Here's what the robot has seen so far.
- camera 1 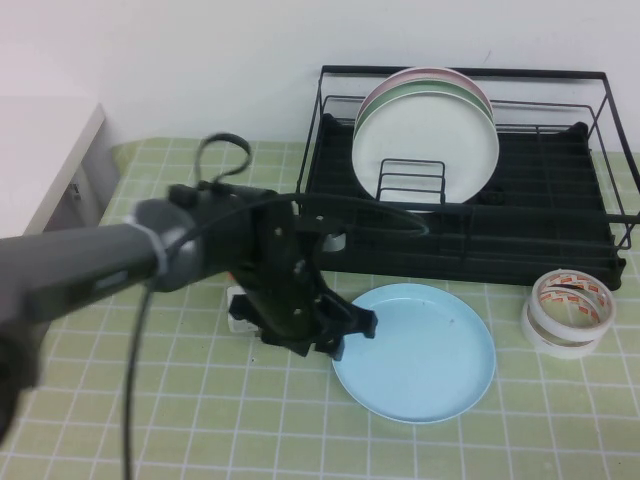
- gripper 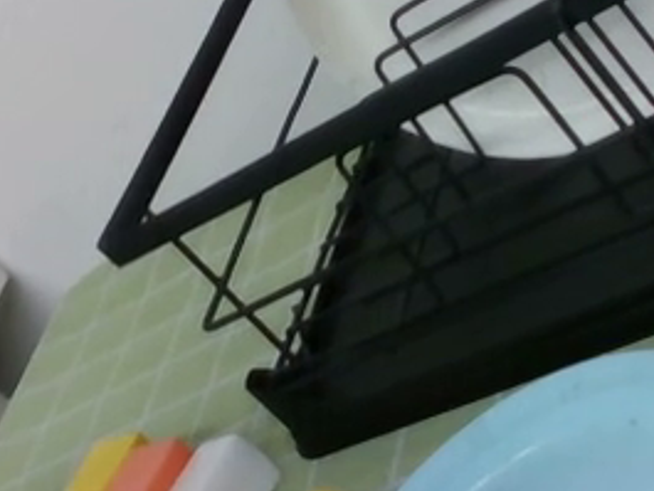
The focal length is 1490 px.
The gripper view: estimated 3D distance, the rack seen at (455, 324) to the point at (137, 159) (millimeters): 409
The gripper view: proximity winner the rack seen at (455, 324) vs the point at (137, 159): rack seen at (455, 324)
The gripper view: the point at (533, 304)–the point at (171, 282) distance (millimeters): 345
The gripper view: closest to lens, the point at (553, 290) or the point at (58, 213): point at (553, 290)
